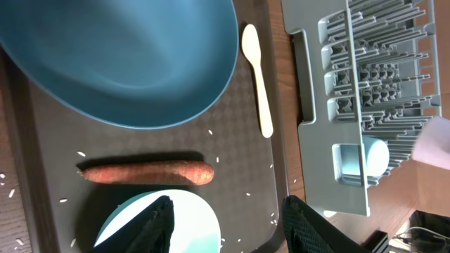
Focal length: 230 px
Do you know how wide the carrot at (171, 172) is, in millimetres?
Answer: 20 mm
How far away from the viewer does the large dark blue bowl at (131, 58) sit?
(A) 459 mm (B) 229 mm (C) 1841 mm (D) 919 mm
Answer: B
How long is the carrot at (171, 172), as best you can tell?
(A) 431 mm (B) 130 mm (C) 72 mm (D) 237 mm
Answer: B
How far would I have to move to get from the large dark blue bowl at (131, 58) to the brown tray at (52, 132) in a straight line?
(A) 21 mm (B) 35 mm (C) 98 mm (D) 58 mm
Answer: C
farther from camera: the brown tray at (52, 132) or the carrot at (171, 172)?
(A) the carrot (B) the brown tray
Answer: A
